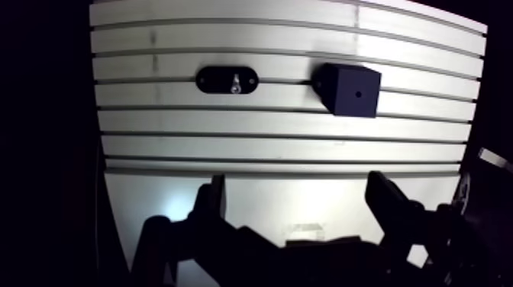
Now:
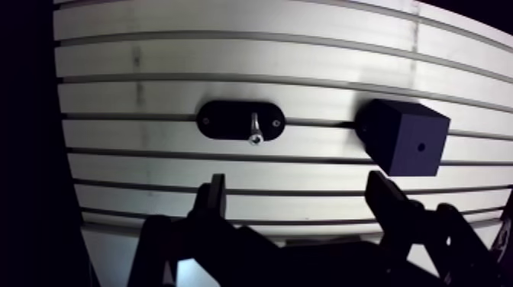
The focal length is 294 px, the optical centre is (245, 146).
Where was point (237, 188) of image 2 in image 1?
[224, 132]
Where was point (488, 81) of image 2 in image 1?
[427, 49]
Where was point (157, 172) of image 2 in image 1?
[166, 121]
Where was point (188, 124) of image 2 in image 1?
[189, 83]
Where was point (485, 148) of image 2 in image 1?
[431, 105]
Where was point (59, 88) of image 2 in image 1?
[93, 61]
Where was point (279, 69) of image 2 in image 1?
[253, 43]
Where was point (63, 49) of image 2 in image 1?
[97, 32]
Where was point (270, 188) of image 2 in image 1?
[250, 131]
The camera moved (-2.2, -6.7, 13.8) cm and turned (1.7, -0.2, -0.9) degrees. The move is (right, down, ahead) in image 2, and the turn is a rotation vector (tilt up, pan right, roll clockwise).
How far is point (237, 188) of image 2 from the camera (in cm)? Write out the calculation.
Match in image 1: (224, 132)
Lens distortion: small
With the camera's turn undone = (224, 132) rotated by (-1.7, 0.2, 0.9) degrees = (225, 140)
Disparity in y = 140 - 188 = -48 px
Pixels from centre = 140 - 146 = -6 px
Depth = (focal length * move down - pixels from centre * move ahead) / disparity = (294 * (-6.7) - (-6) * 13.8) / (-48) = (-1969.8 - (-82.8)) / (-48) = -1887 / (-48) = 39.3 cm
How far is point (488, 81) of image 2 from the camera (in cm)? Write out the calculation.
Match in image 1: (427, 49)
Lens distortion: too large to triangulate
Depth by eye: about 33.0 cm
